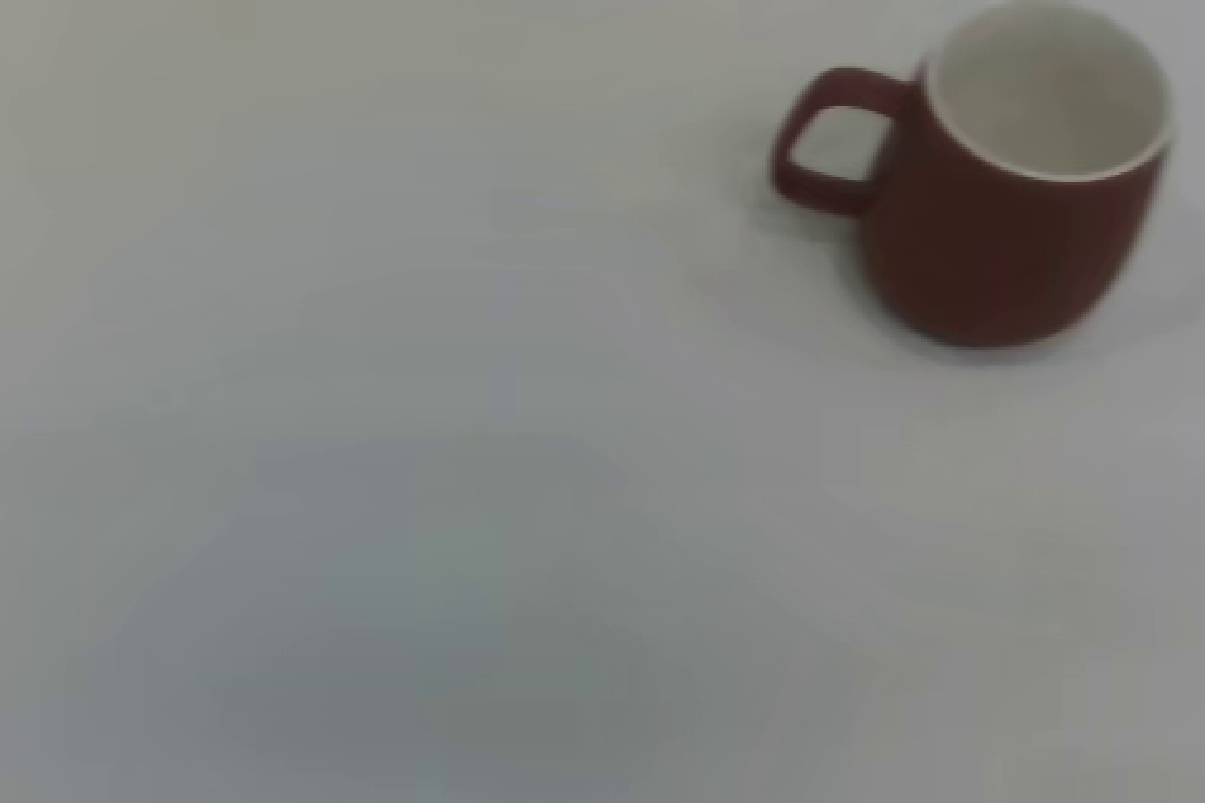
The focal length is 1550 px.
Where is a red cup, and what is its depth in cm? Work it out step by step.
Position in the image: (1003, 201)
Opposite edges: (919, 75), (1115, 276)
Size in pixels = √((1115 - 919)² + (276 - 75)²) = 281 px
Actual size ≈ 9.8 cm
Depth = focal length × actual size / size in pixels = 1550 × 9.8 / 281 = 54.1 cm
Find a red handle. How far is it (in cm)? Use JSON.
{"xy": [846, 87], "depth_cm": 53.4}
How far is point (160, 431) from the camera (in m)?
0.566
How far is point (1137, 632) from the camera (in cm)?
51.6
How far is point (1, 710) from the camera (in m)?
0.522
